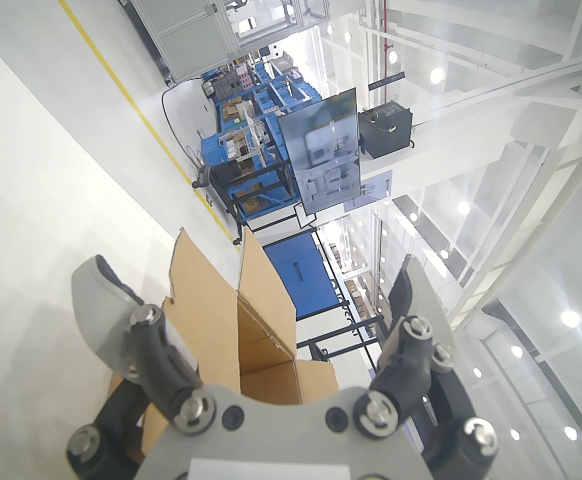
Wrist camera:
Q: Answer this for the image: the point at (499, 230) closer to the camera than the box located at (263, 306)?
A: No
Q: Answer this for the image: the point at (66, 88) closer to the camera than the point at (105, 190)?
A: No
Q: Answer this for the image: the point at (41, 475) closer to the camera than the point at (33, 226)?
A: Yes
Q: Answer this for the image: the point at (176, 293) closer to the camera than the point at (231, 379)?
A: Yes
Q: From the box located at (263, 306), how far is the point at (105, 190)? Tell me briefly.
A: 29.6 cm
